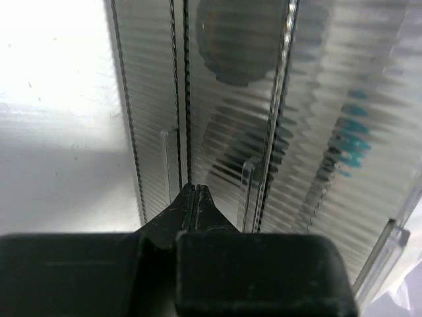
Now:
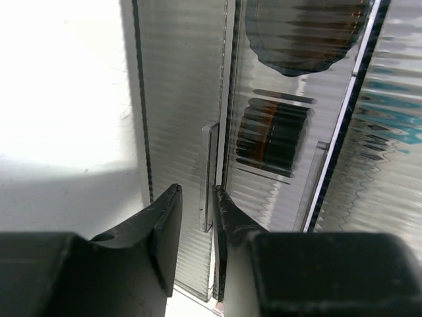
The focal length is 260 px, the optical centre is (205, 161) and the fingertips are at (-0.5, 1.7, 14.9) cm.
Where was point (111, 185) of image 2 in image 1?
[101, 170]
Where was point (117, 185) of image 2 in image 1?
[108, 171]
